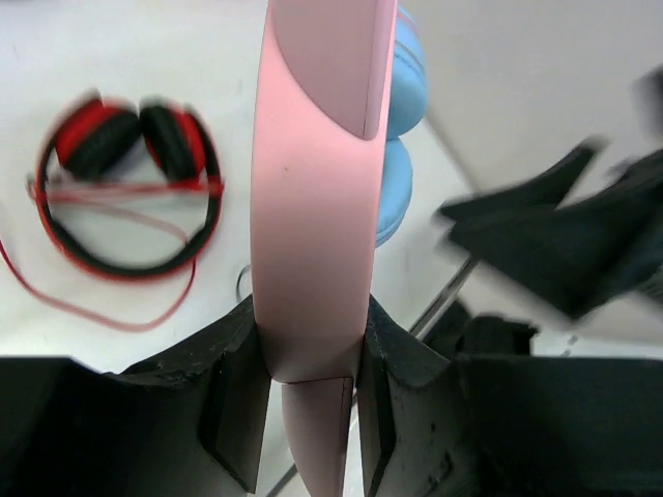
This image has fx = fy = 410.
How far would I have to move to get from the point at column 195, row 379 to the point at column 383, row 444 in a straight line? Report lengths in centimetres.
Looks like 3.3 centimetres.
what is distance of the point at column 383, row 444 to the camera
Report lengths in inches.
It's about 2.7 inches away.
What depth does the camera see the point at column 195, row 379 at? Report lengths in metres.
That's 0.064 metres.
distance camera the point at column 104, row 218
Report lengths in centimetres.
40.7 centimetres from the camera.
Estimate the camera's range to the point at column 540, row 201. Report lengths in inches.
Approximately 11.5 inches.
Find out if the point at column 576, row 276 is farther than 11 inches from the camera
nope
